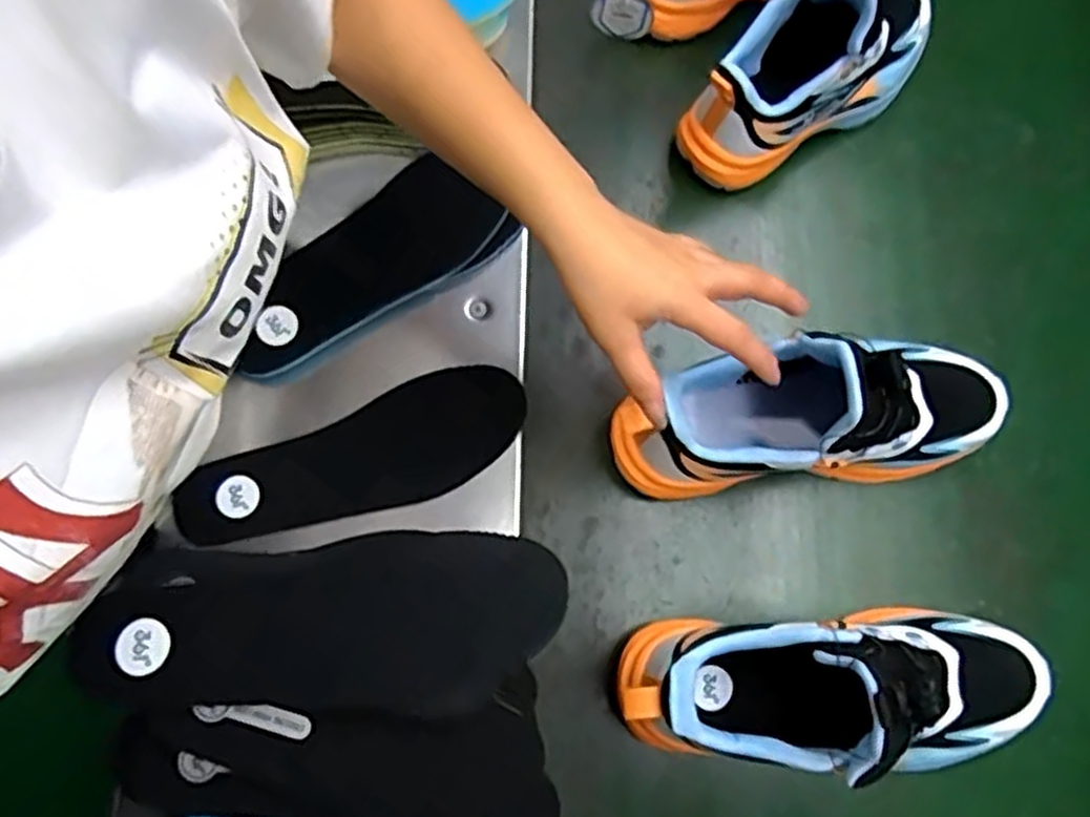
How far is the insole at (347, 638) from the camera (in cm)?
41.3
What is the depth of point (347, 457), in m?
0.53
